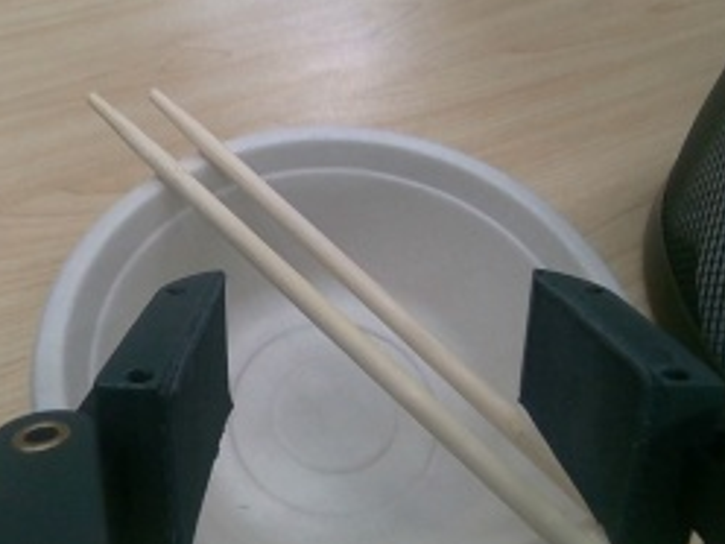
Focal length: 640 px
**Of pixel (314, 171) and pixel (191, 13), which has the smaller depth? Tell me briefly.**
The closer one is pixel (314, 171).

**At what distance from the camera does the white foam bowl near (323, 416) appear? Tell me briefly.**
Looks like 18 centimeters.

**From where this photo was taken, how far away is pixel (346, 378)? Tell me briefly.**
The camera is 18 centimeters from pixel (346, 378).

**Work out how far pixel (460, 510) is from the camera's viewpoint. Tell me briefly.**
16 centimeters, roughly.

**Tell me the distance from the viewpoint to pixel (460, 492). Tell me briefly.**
Looks like 17 centimeters.

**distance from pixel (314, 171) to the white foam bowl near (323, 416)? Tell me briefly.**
Looks like 7 centimeters.

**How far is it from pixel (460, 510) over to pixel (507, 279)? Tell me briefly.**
I get 6 centimeters.

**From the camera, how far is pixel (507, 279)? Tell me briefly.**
Somewhere near 18 centimeters.

